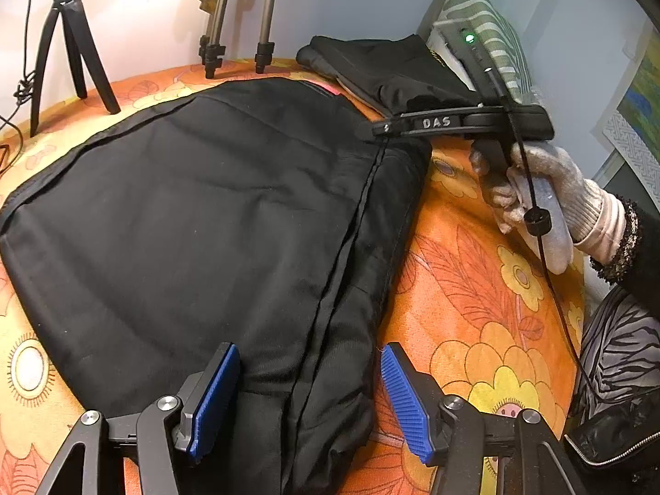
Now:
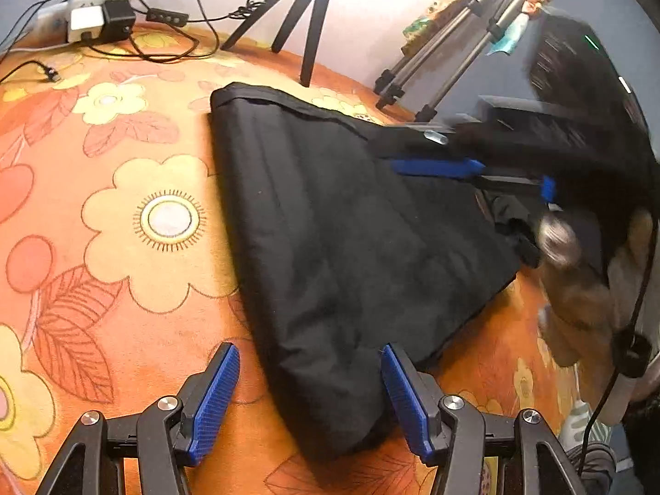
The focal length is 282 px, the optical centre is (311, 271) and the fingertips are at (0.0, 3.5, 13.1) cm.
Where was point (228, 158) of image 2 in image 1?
[19, 287]
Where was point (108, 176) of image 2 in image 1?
out of view
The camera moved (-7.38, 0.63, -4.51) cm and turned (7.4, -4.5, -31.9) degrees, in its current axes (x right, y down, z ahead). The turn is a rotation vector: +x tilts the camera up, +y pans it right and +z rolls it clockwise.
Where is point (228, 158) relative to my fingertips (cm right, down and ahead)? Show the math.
Same point in image 1: (19, 287)
Lens distortion: too large to triangulate
Estimated depth ~ 15.5 cm
Right of the camera ~ -5.0 cm
Down from the camera ~ -6.8 cm
Offset = (right, down, depth) - fingertips = (-5.0, -6.8, 15.5) - (0.0, 3.5, 13.1) = (-5.0, -10.3, 2.4) cm
Is that point where the fingertips would close? no
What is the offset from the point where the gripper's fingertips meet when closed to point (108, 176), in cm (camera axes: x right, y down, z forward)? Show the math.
Same point in image 1: out of view, so can't triangulate
Estimated depth ~ 12.9 cm
Right of the camera ~ -12.2 cm
Down from the camera ~ -5.7 cm
Offset = (right, down, depth) - fingertips = (-12.2, -5.7, 12.9) - (0.0, 3.5, 13.1) = (-12.2, -9.2, -0.2) cm
Is that point where the fingertips would close? no
